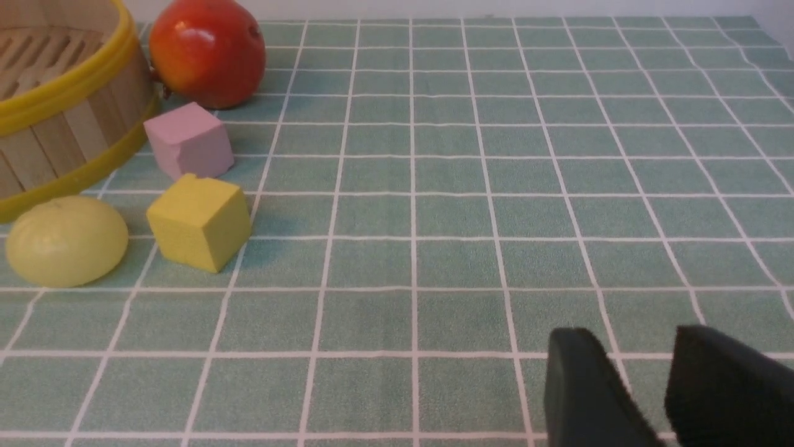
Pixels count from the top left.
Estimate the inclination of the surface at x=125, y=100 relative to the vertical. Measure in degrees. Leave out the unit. 1
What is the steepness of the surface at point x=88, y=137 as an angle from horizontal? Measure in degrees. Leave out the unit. 88
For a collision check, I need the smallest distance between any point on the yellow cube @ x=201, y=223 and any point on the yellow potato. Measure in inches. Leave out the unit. 0.6
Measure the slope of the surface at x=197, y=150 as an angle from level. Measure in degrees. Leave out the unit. 86
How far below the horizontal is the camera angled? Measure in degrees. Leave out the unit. 43
